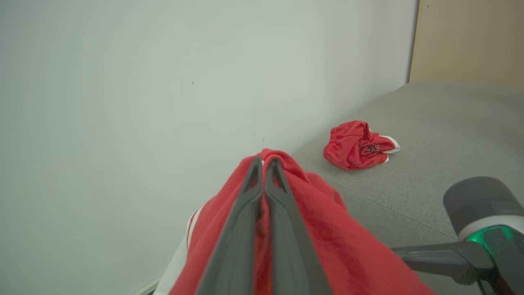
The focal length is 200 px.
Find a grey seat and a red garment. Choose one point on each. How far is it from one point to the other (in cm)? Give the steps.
Grey seat: at (453, 122), depth ≈ 59.1 cm
Red garment: at (357, 150), depth ≈ 48.2 cm
Gap across the image ≈ 37.1 cm
Depth gap = 59.1 − 48.2 = 10.9 cm
Total distance = √(gap across the image² + depth gap²) = √(37.1² + 10.9²) = 38.7 cm
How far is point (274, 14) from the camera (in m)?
0.599
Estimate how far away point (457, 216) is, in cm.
15.9
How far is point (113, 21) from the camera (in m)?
0.384
